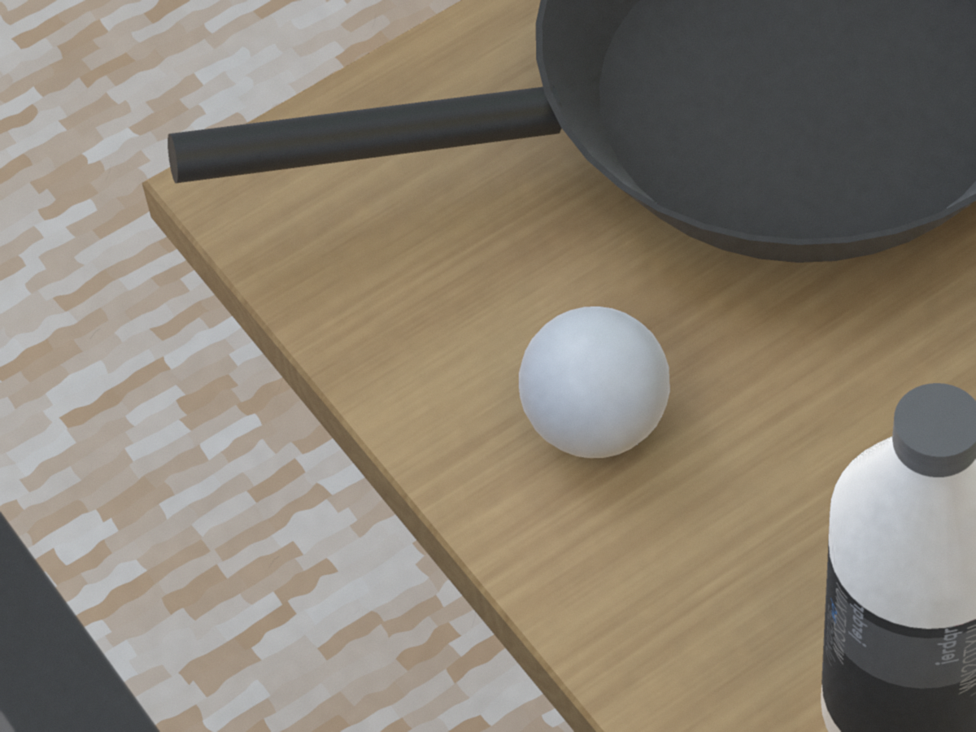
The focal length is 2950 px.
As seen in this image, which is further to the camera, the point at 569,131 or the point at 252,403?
the point at 252,403

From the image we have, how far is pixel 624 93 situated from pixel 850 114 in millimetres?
103

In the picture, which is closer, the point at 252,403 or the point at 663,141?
the point at 663,141

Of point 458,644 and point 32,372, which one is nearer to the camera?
point 458,644

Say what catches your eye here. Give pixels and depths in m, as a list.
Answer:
- bottle [905,575]: 1.027 m

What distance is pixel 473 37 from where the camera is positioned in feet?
4.520

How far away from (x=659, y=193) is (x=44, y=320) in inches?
39.95

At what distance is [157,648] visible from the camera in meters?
2.068

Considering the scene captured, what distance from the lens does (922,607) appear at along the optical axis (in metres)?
1.034

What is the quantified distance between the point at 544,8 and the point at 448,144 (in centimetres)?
8.5

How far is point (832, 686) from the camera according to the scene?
1127mm

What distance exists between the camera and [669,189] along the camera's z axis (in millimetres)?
1313

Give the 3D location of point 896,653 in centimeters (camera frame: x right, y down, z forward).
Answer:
(14.8, 10.4, 106.5)

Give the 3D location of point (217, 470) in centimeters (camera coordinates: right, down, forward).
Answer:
(-19.7, 7.6, 215.0)

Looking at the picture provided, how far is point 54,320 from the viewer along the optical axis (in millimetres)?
2238

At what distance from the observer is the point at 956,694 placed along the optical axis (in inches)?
42.92

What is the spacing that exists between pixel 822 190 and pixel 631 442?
0.170m

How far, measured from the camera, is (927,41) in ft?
4.435
